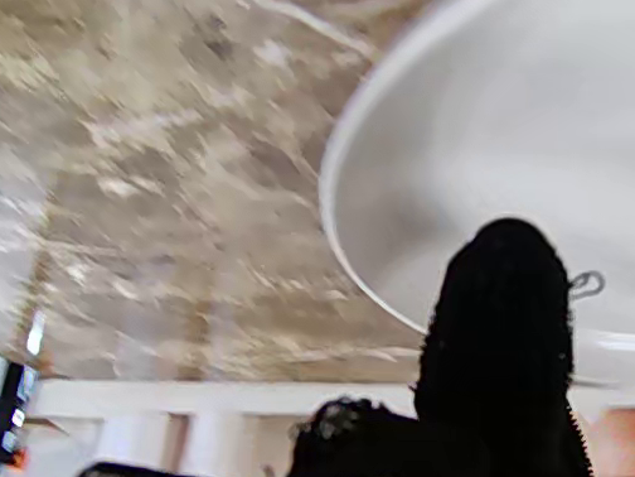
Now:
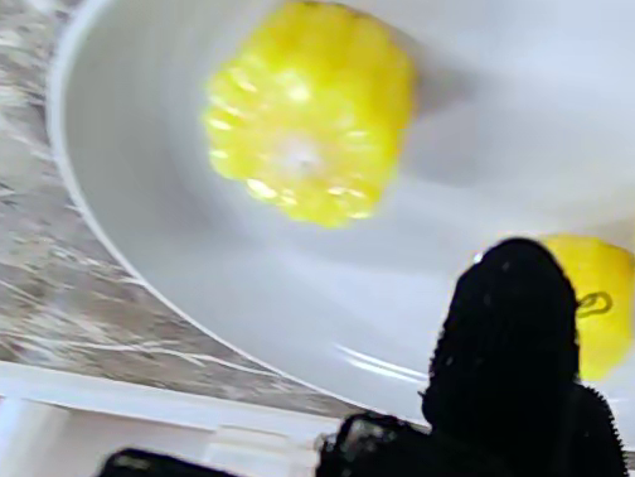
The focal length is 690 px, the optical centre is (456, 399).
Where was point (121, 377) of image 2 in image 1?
[311, 380]
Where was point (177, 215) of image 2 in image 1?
[412, 234]
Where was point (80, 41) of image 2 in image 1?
[377, 97]
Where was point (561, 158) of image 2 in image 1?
out of view
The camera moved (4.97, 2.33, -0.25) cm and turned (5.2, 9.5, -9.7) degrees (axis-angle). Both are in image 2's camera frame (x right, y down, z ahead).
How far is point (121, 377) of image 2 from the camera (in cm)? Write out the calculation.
Same point in image 1: (311, 380)
Lens distortion: small
Without the rotation = (311, 380) rotated by (-5.2, -9.5, 9.7) degrees = (187, 408)
Parallax in x = 187 - 121 = 66 px
Pixels from centre = 187 - 456 = -269 px
Depth = (focal length * move right - pixels from centre * move ahead) / parallax = (690 * 4.97 - (-269) * (-0.25)) / 66 = (3429.3 - 67.25) / 66 = 3362.05 / 66 = 50.9 cm
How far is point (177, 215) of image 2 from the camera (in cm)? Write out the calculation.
Same point in image 1: (412, 234)
Lens distortion: small
Without the rotation = (412, 234) rotated by (-5.2, -9.5, 9.7) degrees = (321, 281)
Parallax in x = 321 - 177 = 144 px
Pixels from centre = 321 - 456 = -135 px
Depth = (focal length * move right - pixels from centre * move ahead) / parallax = (690 * 4.97 - (-135) * (-0.25)) / 144 = (3429.3 - 33.75) / 144 = 3395.55 / 144 = 23.6 cm
